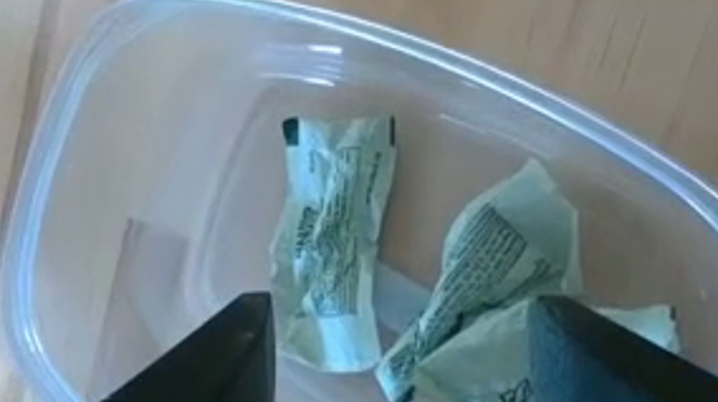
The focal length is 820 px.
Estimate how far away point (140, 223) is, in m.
0.217
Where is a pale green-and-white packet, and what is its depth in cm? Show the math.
Pixel: (337, 152)
Endpoints: (320, 367), (339, 123)
Size in pixels = sqrt((339 - 320)^2 + (367 - 123)^2) = 245 px
Real size: about 5.5 cm
Distance from the camera = focal length * real size / size in pixels = 820 * 5.5 / 245 = 18.4 cm
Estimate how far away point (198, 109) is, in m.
0.209
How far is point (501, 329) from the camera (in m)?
0.148
